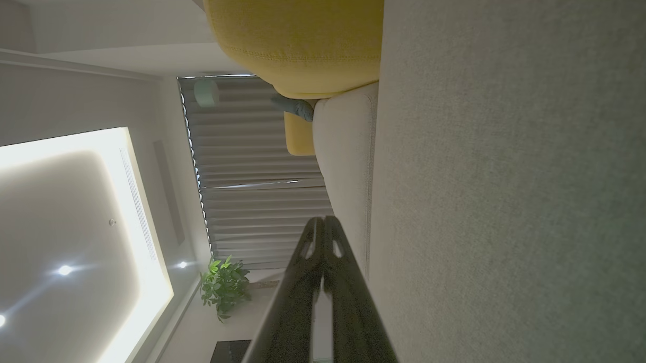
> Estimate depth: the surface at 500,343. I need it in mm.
145 millimeters
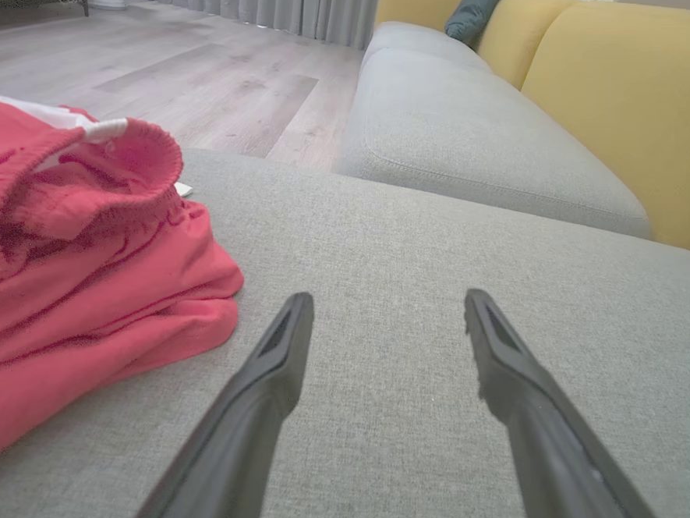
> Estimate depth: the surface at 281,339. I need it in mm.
87 millimeters
